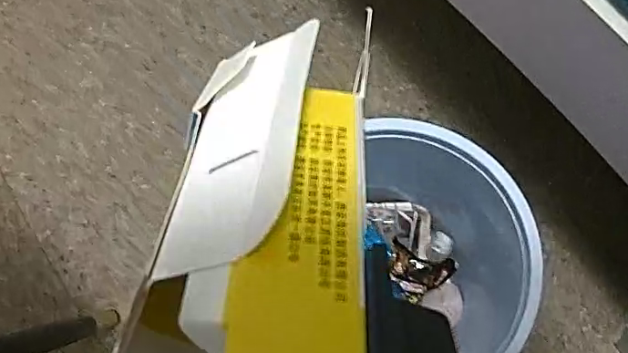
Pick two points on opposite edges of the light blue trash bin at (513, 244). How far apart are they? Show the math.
Physical size ≈ 20.9 cm
Opposite edges: (399, 117), (528, 337)
Apparent size = √((528 − 399)² + (337 − 117)²) = 255 px
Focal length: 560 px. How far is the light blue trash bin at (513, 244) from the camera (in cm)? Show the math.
Depth = focal length × physical size ÷ apparent size = 560 × 20.9 ÷ 255 = 45.9 cm
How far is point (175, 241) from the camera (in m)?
0.100
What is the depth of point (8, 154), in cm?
72.2
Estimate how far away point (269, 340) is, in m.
0.082
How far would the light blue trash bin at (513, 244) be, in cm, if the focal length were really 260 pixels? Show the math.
Depth = focal length × physical size ÷ apparent size = 260 × 20.9 ÷ 255 = 21.3 cm
